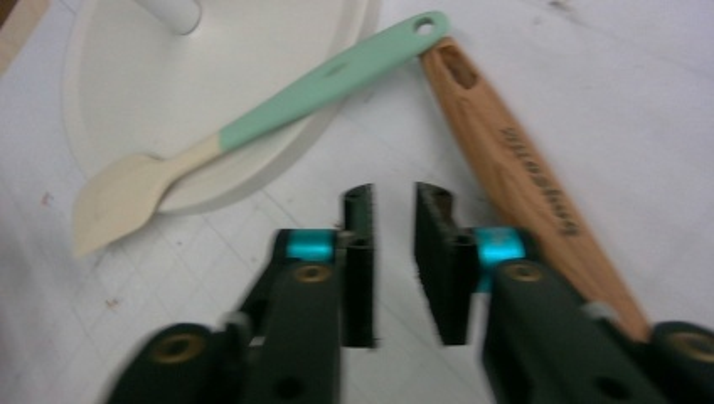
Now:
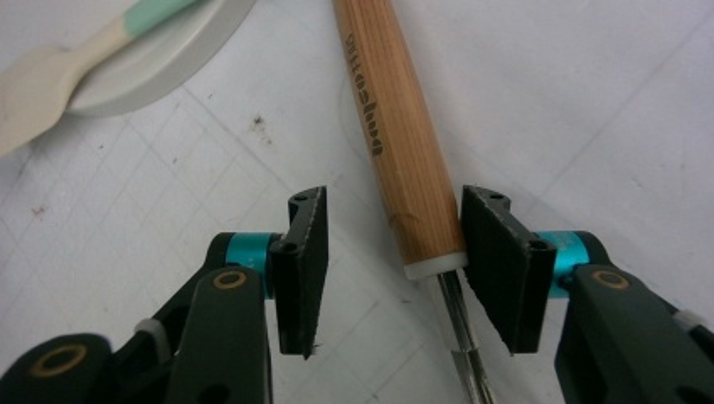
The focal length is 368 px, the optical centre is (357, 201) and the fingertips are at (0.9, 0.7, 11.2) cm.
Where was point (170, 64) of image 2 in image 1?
[256, 174]
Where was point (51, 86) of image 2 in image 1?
[144, 191]
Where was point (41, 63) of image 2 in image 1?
[135, 170]
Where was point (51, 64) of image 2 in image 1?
[145, 172]
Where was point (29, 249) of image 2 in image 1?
[99, 341]
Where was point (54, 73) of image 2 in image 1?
[148, 180]
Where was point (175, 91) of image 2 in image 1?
[255, 194]
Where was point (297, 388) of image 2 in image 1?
out of view
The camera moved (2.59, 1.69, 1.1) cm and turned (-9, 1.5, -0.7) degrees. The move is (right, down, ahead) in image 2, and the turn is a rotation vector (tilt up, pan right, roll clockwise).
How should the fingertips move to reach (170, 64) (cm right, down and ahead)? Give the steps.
Same point in image 1: (256, 174)
Lens distortion: small
Without the rotation = (256, 174) rotated by (9, -1.5, 0.7) degrees = (244, 113)
Shift in x = 244 - 170 = 74 px
Pixels from centre = 244 - 357 = -113 px
Depth = (focal length * move right - pixels from centre * move ahead) / shift = (368 * 2.59 - (-113) * 1.1) / 74 = (953.12 - (-124.3)) / 74 = 1077.42 / 74 = 14.6 cm
Right of the camera = (x - centre x) * depth / focal length = (170 - 357) * 14.6 / 368 = -7.4 cm
Down from the camera = (y - centre y) * depth / focal length = (64 - 201) * 14.6 / 368 = -5.4 cm
Offset = (right, down, depth) - fingertips = (-7.4, -5.4, 14.6) - (0.9, 0.7, 11.2) = (-8.3, -6.1, 3.4) cm
Would closing now pinch that exact spot? no
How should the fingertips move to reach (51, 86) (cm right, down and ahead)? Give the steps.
Same point in image 1: (144, 191)
Lens distortion: small
Without the rotation = (144, 191) rotated by (9, -1.5, 0.7) degrees = (128, 129)
Shift in x = 128 - 51 = 77 px
Pixels from centre = 128 - 357 = -229 px
Depth = (focal length * move right - pixels from centre * move ahead) / shift = (368 * 2.59 - (-229) * 1.1) / 77 = (953.12 - (-251.9)) / 77 = 1205.02 / 77 = 15.6 cm
Right of the camera = (x - centre x) * depth / focal length = (51 - 357) * 15.6 / 368 = -13.0 cm
Down from the camera = (y - centre y) * depth / focal length = (86 - 201) * 15.6 / 368 = -4.9 cm
Offset = (right, down, depth) - fingertips = (-13.0, -4.9, 15.6) - (0.9, 0.7, 11.2) = (-13.9, -5.6, 4.4) cm
Would closing now pinch that exact spot? no
